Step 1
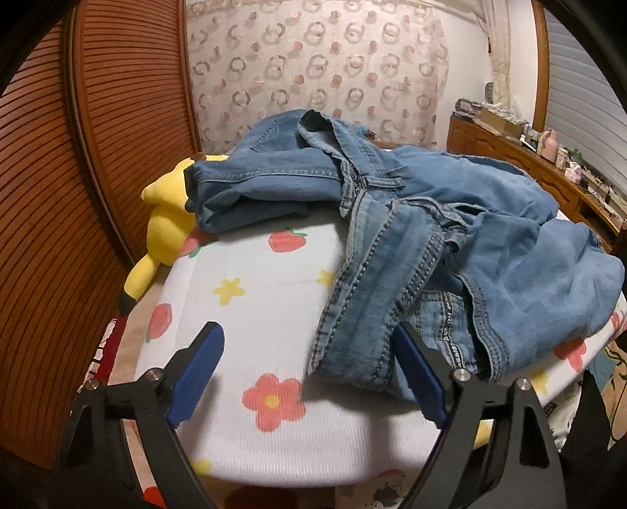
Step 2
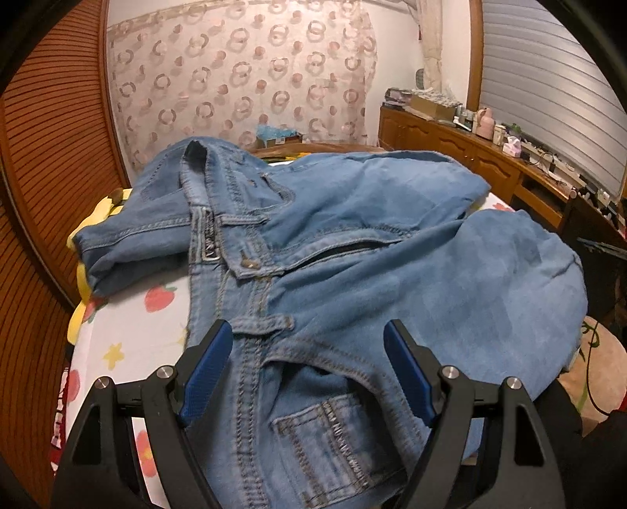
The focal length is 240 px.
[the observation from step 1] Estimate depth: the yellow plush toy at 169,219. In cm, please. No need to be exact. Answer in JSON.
{"answer_cm": 46}
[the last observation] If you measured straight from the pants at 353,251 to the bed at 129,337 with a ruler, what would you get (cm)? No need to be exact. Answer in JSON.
{"answer_cm": 22}
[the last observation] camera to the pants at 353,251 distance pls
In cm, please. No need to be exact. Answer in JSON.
{"answer_cm": 22}
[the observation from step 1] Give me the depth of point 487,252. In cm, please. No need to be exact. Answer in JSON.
{"answer_cm": 17}
